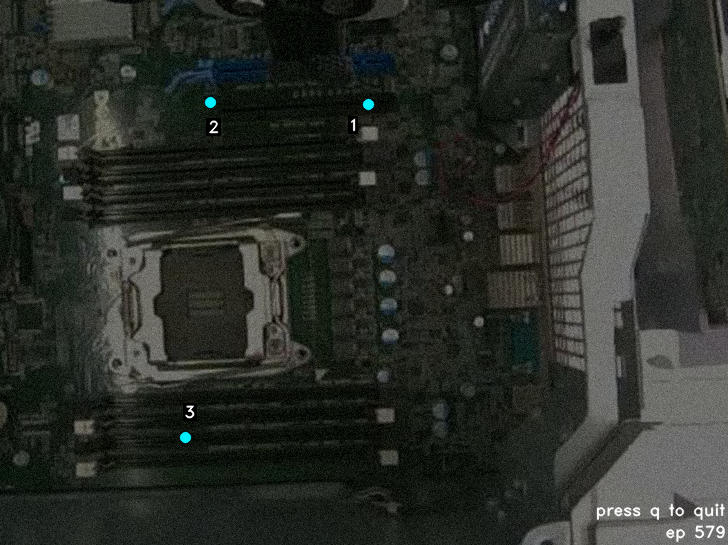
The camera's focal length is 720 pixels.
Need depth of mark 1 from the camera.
36.0cm
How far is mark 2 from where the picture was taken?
36.2cm
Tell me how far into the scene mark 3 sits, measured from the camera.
35.3cm
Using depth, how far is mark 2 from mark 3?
17.0cm
